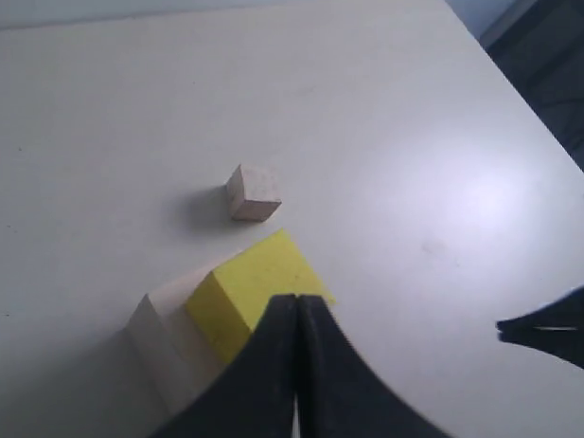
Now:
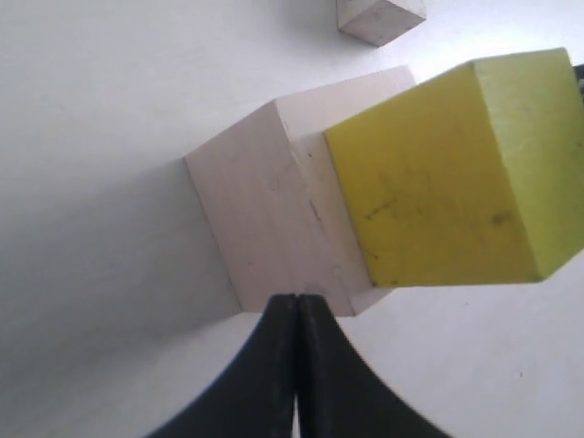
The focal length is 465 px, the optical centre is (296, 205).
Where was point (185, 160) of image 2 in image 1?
[125, 330]
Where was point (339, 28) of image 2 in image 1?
[231, 217]
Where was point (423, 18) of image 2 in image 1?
[279, 202]
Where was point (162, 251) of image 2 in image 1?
[114, 390]
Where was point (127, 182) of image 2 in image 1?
[90, 351]
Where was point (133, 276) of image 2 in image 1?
[97, 408]
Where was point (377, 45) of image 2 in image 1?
[261, 221]
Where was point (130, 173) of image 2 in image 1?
[91, 345]
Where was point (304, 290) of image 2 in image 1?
[186, 396]
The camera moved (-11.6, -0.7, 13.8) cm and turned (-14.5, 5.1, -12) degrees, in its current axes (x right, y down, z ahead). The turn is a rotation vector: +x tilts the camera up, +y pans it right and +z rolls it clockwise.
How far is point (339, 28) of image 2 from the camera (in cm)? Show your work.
In image 1: (231, 217)
Lens distortion: small
Corrected for the turn = (231, 217) rotated by (14.5, -5.1, 12) degrees = (197, 78)
Parallax in x = 197 - 339 = -142 px
Pixels from centre = 197 - 296 = -99 px
Depth = (focal length * move right - pixels from centre * move ahead) / parallax = (465 * (-11.6) - (-99) * 13.8) / (-142) = (-5394 - (-1366.2)) / (-142) = -4027.8 / (-142) = 28.4 cm
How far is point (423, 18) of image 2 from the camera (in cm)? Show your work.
In image 1: (279, 202)
Lens distortion: small
Corrected for the turn = (279, 202) rotated by (14.5, -5.1, 12) degrees = (250, 74)
Parallax in x = 250 - 423 = -173 px
Pixels from centre = 250 - 296 = -46 px
Depth = (focal length * move right - pixels from centre * move ahead) / parallax = (465 * (-11.6) - (-46) * 13.8) / (-173) = (-5394 - (-634.8)) / (-173) = -4759.2 / (-173) = 27.5 cm
